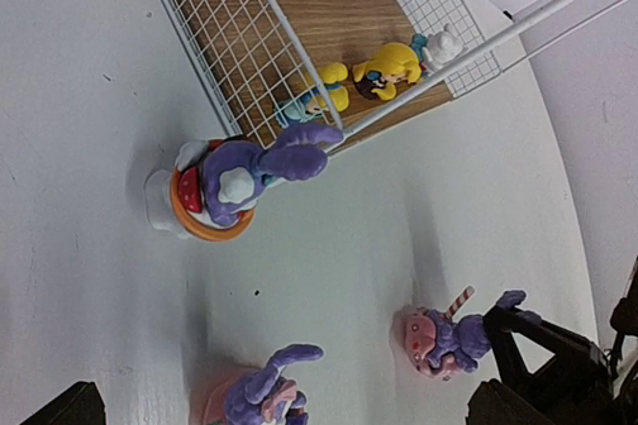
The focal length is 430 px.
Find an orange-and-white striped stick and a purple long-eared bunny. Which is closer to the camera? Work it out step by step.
Orange-and-white striped stick: pixel (465, 296), depth ≈ 36.6 cm
Purple long-eared bunny: pixel (239, 163), depth ≈ 18.0 cm
Compare the depths: 18.0 < 36.6
Closer: purple long-eared bunny
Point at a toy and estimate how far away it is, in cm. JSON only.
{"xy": [394, 65], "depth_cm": 31.4}
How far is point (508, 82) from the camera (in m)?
0.636
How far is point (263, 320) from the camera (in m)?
0.246
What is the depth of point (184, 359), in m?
0.211
